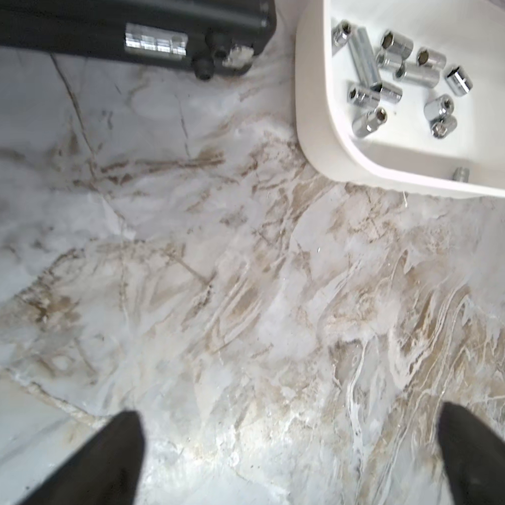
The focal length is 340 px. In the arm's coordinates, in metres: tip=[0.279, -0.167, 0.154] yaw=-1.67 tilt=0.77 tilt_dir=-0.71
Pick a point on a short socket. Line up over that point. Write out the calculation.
Short socket: pixel (398, 44)
Where the gripper would land: (187, 347)
Error right in the picture ~ 0.174 m
Error up in the picture ~ 0.239 m
Picture right, in the arm's axes = (cos(yaw), sin(yaw)) = (cos(-1.67), sin(-1.67)) = (-0.099, -0.995)
Picture up, in the arm's axes = (-sin(yaw), cos(yaw)) = (0.995, -0.099)
Move = error right * picture right + error up * picture up = 0.174 * (-0.099, -0.995) + 0.239 * (0.995, -0.099) = (0.221, -0.197) m
New position = tip + move = (0.279, -0.167) + (0.221, -0.197) = (0.500, -0.364) m
Length of the move = sqrt(0.221**2 + (-0.197)**2) = 0.296 m
Already lined up (within 0.02 m)? 0.296 >= 0.02, so no
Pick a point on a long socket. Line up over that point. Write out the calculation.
Long socket: pixel (362, 53)
Where the gripper would land: (187, 347)
Error right in the picture ~ 0.137 m
Error up in the picture ~ 0.223 m
Picture right, in the arm's axes = (cos(yaw), sin(yaw)) = (cos(-1.67), sin(-1.67)) = (-0.099, -0.995)
Picture up, in the arm's axes = (-sin(yaw), cos(yaw)) = (0.995, -0.099)
Move = error right * picture right + error up * picture up = 0.137 * (-0.099, -0.995) + 0.223 * (0.995, -0.099) = (0.208, -0.158) m
New position = tip + move = (0.279, -0.167) + (0.208, -0.158) = (0.487, -0.325) m
Length of the move = sqrt(0.208**2 + (-0.158)**2) = 0.261 m
Already lined up (within 0.02 m)? 0.261 >= 0.02, so no
